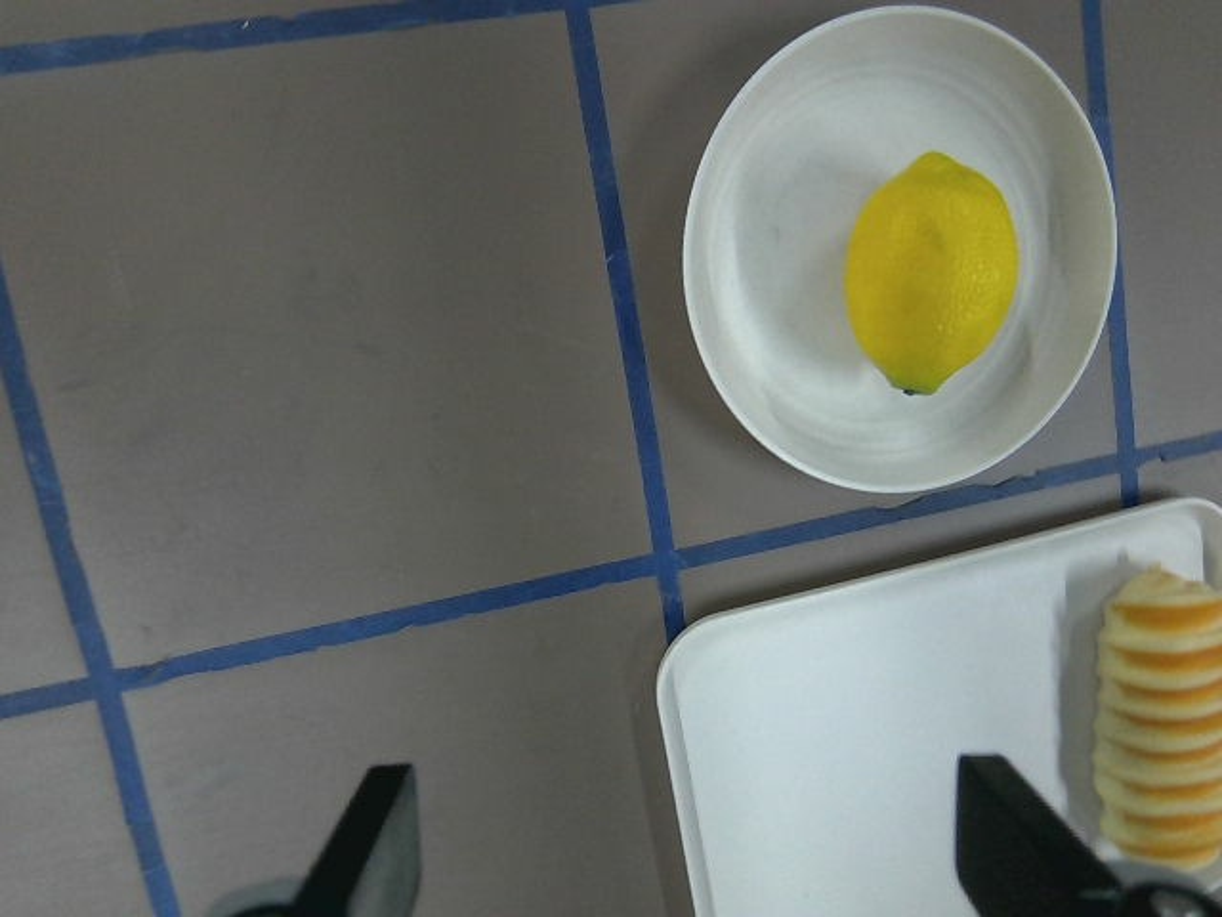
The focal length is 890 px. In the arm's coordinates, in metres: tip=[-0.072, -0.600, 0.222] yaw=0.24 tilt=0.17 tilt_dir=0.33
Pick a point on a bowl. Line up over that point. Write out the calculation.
Bowl: pixel (881, 86)
Going straight down, the gripper lands at: (552, 543)
Offset right in the image ~ 0.145 m
Offset up in the image ~ 0.192 m
Image right, in the arm's axes = (cos(yaw), sin(yaw)) = (cos(0.24), sin(0.24)) = (0.971, 0.238)
Image up, in the arm's axes = (-sin(yaw), cos(yaw)) = (-0.238, 0.971)
Move = offset right * image right + offset up * image up = 0.145 * (0.971, 0.238) + 0.192 * (-0.238, 0.971) = (0.095, 0.221) m
New position = tip + move = (-0.072, -0.600) + (0.095, 0.221) = (0.023, -0.379) m
Length of the move = sqrt(0.095**2 + 0.221**2) = 0.241 m
Already lined up (within 0.02 m)? 0.241 >= 0.02, so no
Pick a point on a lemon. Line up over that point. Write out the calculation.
Lemon: pixel (930, 266)
Going straight down, the gripper lands at: (552, 543)
Offset right in the image ~ 0.139 m
Offset up in the image ~ 0.110 m
Image right, in the arm's axes = (cos(yaw), sin(yaw)) = (cos(0.24), sin(0.24)) = (0.971, 0.238)
Image up, in the arm's axes = (-sin(yaw), cos(yaw)) = (-0.238, 0.971)
Move = offset right * image right + offset up * image up = 0.139 * (0.971, 0.238) + 0.110 * (-0.238, 0.971) = (0.109, 0.140) m
New position = tip + move = (-0.072, -0.600) + (0.109, 0.140) = (0.037, -0.460) m
Length of the move = sqrt(0.109**2 + 0.140**2) = 0.177 m
Already lined up (within 0.02 m)? 0.177 >= 0.02, so no
